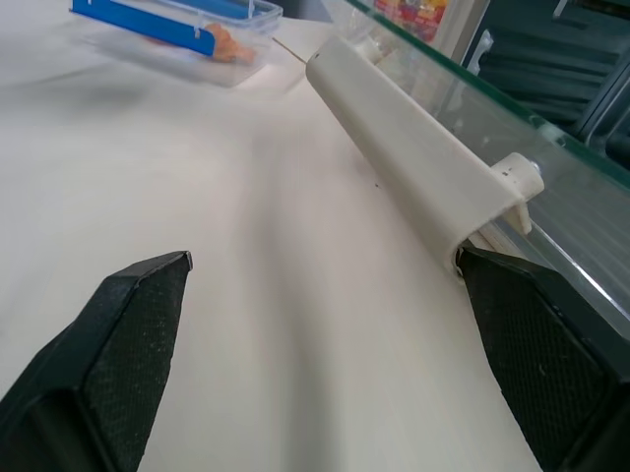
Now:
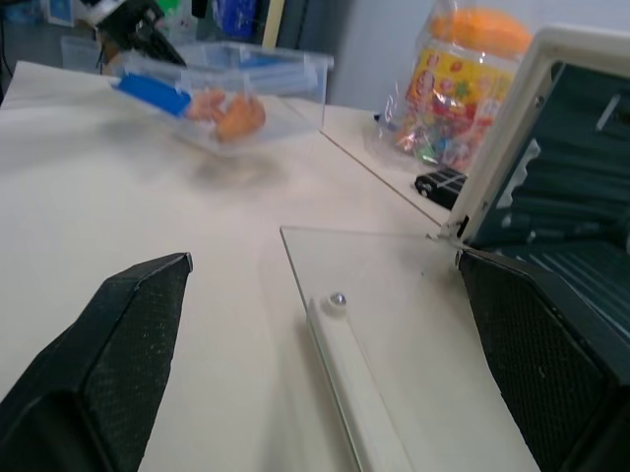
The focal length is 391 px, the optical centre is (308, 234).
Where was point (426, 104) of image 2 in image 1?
[394, 9]
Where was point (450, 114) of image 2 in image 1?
[419, 19]
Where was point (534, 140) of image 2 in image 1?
[486, 30]
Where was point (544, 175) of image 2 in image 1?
[499, 71]
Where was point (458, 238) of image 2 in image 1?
hidden
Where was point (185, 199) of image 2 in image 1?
[128, 117]
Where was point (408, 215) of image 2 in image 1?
hidden
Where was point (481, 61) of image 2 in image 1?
out of view
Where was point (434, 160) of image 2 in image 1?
[403, 72]
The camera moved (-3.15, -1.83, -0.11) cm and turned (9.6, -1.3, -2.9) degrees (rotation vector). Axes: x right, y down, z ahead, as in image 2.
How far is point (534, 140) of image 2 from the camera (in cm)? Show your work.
In image 1: (486, 30)
Lens distortion: small
Corrected for the turn = (486, 30) rotated by (-9.6, 1.3, 2.9) degrees = (492, 114)
Shift in x = 492 - 534 = -42 px
Pixels from centre = 492 - 308 = 184 px
Depth = (focal length × move right - pixels from centre × move ahead) / shift = (391 × (-3.15) - 184 × (-0.11)) / (-42) = (-1231.65 - (-20.24)) / (-42) = -1211.41 / (-42) = 28.8 cm
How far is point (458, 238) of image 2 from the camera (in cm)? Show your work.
In image 1: hidden, so can't triangulate
Depth by eye ≈ 31.7 cm
